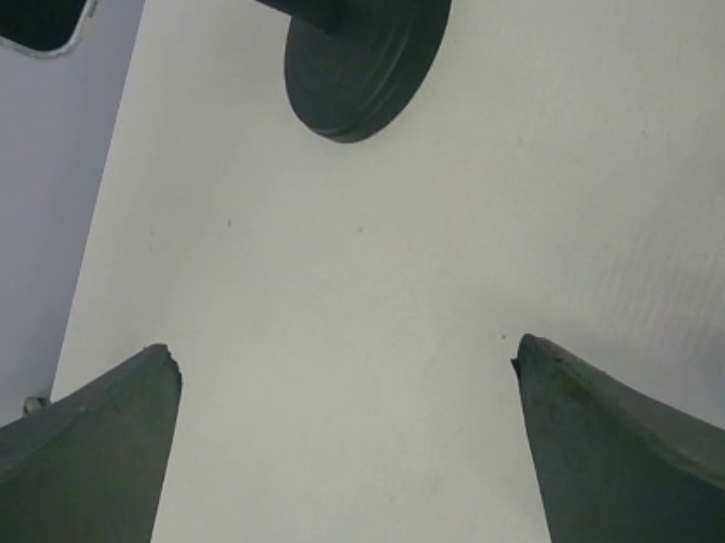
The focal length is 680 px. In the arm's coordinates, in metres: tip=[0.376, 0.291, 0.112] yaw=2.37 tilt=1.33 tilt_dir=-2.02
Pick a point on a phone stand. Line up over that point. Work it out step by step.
Phone stand: pixel (371, 7)
Going straight down, the gripper lands at: (605, 387)
Gap right in the picture ≈ -0.082 m
Gap up in the picture ≈ 0.177 m
Picture right, in the arm's axes = (cos(yaw), sin(yaw)) = (cos(2.37), sin(2.37)) = (-0.717, 0.697)
Picture up, in the arm's axes = (-sin(yaw), cos(yaw)) = (-0.697, -0.717)
Move = gap right · picture right + gap up · picture up = -0.082 · (-0.717, 0.697) + 0.177 · (-0.697, -0.717) = (-0.065, -0.184) m
Target = tip + move = (0.376, 0.291) + (-0.065, -0.184) = (0.311, 0.107) m
Distance to move = √((-0.065)² + (-0.184)²) = 0.195 m
Lined up before the move (within 0.02 m)? 0.195 ≥ 0.02, so no
